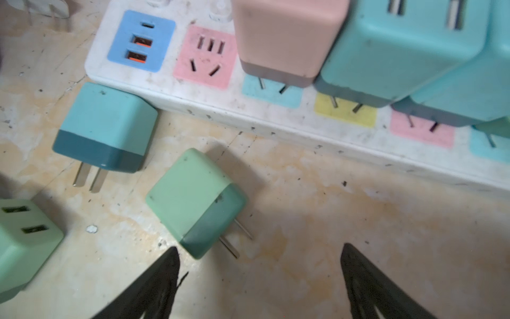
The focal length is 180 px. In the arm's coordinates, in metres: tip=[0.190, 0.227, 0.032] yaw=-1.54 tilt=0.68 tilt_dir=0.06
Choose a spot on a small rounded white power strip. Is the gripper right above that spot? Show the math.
Small rounded white power strip: pixel (222, 12)
Going straight down, the gripper lands at: (258, 246)
Gap right in the picture ≈ -0.023 m
Gap up in the picture ≈ 0.133 m
Picture right, in the arm's axes = (cos(yaw), sin(yaw)) = (cos(-1.54), sin(-1.54)) = (0.031, -1.000)
Picture up, in the arm's axes = (-sin(yaw), cos(yaw)) = (1.000, 0.031)
Move = gap right × picture right + gap up × picture up = -0.023 × (0.031, -1.000) + 0.133 × (1.000, 0.031) = (0.132, 0.027) m
Target = tip + move = (0.190, 0.227) + (0.132, 0.027) = (0.322, 0.254) m
Length of the move = √(0.132² + 0.027²) = 0.135 m
Lined up (within 0.02 m)? 0.135 ≥ 0.02, so no
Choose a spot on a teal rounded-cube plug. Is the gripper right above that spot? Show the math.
Teal rounded-cube plug: pixel (195, 200)
Going straight down, the gripper lands at: (258, 246)
Gap right in the picture ≈ -0.035 m
Gap up in the picture ≈ 0.029 m
Picture right, in the arm's axes = (cos(yaw), sin(yaw)) = (cos(-1.54), sin(-1.54)) = (0.031, -1.000)
Picture up, in the arm's axes = (-sin(yaw), cos(yaw)) = (1.000, 0.031)
Move = gap right × picture right + gap up × picture up = -0.035 × (0.031, -1.000) + 0.029 × (1.000, 0.031) = (0.028, 0.036) m
Target = tip + move = (0.190, 0.227) + (0.028, 0.036) = (0.218, 0.263) m
Length of the move = √(0.028² + 0.036²) = 0.046 m
Lined up (within 0.02 m)? 0.046 ≥ 0.02, so no
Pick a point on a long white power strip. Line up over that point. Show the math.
Long white power strip: pixel (372, 145)
Going straight down, the gripper lands at: (258, 246)
Gap right in the picture ≈ 0.065 m
Gap up in the picture ≈ 0.058 m
Picture right, in the arm's axes = (cos(yaw), sin(yaw)) = (cos(-1.54), sin(-1.54)) = (0.031, -1.000)
Picture up, in the arm's axes = (-sin(yaw), cos(yaw)) = (1.000, 0.031)
Move = gap right × picture right + gap up × picture up = 0.065 × (0.031, -1.000) + 0.058 × (1.000, 0.031) = (0.060, -0.063) m
Target = tip + move = (0.190, 0.227) + (0.060, -0.063) = (0.250, 0.164) m
Length of the move = √(0.060² + (-0.063)²) = 0.087 m
Lined up to begin with (within 0.02 m)? 0.087 ≥ 0.02, so no
